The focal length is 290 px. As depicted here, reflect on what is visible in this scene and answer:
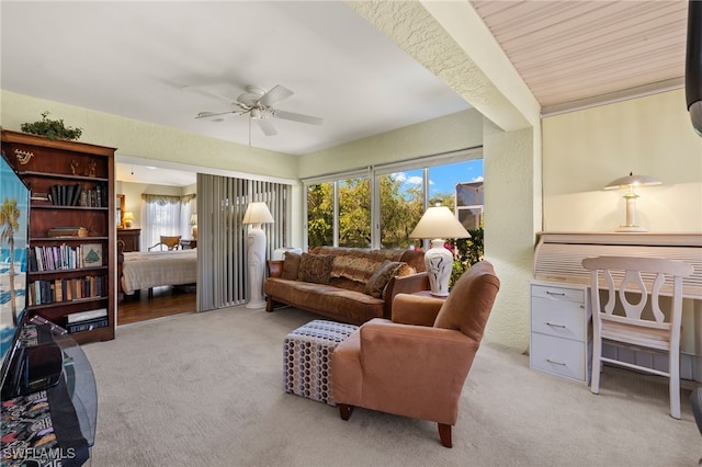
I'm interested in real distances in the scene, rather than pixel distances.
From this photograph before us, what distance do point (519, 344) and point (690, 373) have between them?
44.2 inches

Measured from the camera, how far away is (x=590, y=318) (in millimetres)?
2246

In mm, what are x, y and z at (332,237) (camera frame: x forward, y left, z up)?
(4992, 316, -67)

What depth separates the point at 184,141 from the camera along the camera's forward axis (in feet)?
13.0

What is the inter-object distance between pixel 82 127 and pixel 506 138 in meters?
4.57

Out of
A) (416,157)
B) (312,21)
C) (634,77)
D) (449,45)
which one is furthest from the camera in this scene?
(416,157)

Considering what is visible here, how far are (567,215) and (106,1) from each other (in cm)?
384

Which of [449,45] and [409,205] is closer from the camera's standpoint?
[449,45]

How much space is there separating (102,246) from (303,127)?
2725 mm

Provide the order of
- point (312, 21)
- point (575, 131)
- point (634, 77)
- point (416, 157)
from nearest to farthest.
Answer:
point (312, 21) → point (634, 77) → point (575, 131) → point (416, 157)

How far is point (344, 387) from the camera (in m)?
1.68

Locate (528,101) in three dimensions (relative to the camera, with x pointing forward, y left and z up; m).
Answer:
(2.48, -1.54, 1.15)

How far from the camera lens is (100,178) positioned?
313 centimetres

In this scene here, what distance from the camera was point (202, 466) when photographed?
4.54ft

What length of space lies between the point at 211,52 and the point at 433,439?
3002 millimetres

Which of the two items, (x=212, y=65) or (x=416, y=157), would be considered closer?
(x=212, y=65)

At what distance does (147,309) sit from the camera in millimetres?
4195

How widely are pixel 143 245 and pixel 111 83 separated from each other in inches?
245

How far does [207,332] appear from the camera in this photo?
3238 millimetres

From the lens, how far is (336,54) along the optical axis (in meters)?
2.23

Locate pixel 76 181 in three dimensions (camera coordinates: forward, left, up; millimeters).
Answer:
(3154, 3031, 575)

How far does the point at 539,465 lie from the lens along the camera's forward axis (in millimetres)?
1396

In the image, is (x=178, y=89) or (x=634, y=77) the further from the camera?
(x=178, y=89)
